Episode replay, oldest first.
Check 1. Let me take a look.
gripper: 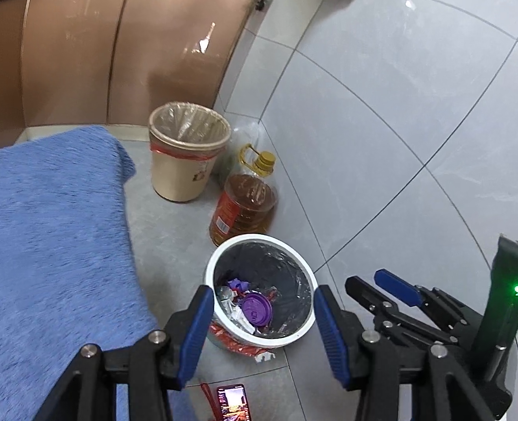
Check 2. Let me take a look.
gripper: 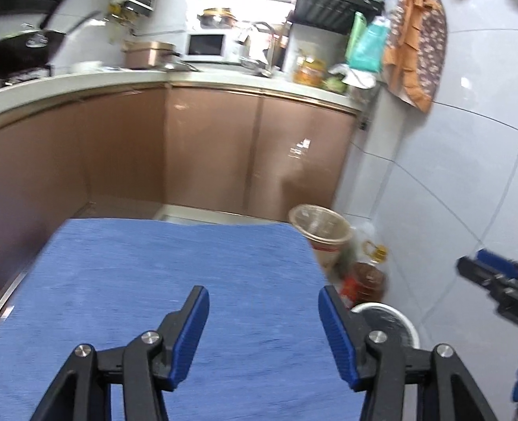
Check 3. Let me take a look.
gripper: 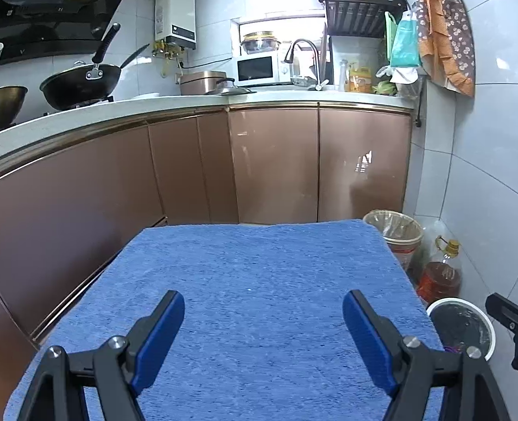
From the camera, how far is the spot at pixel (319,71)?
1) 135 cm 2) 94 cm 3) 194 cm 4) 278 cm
1

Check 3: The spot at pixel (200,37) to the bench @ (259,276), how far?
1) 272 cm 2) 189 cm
2

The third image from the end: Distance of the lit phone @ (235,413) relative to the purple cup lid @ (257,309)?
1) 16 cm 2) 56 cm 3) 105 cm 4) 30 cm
4

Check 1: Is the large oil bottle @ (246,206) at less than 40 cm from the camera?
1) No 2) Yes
1

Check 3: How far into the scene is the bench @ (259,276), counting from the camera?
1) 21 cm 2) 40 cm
2

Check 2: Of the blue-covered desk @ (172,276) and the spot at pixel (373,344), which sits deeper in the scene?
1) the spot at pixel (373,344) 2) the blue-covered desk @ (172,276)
2

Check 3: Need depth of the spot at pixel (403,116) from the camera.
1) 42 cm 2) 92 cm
2

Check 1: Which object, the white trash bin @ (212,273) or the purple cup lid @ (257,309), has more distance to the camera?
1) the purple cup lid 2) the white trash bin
1

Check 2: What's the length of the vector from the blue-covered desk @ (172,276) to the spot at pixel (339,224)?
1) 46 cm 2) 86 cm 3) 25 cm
2

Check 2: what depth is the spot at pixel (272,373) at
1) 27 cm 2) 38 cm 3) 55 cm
1

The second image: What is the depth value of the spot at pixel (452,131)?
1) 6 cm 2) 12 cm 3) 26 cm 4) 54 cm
4

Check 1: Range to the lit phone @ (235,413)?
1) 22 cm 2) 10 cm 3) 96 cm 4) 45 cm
4

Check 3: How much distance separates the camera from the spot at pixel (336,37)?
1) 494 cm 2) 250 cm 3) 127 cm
3

